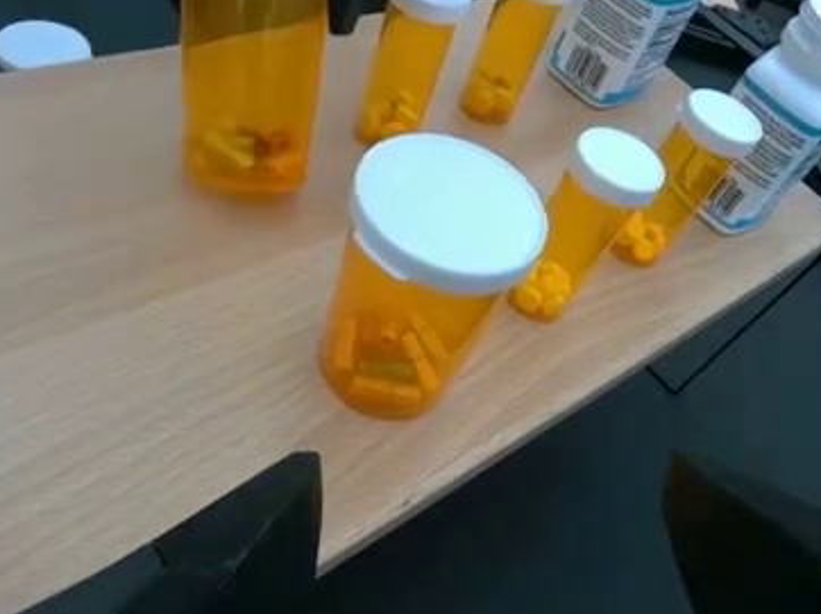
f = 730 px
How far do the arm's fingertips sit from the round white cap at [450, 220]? approximately 6.8 cm
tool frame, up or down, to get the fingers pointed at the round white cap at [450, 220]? up
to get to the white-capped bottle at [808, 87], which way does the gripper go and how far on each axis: 12.5 cm to the right; 5.3 cm up; 17.6 cm forward
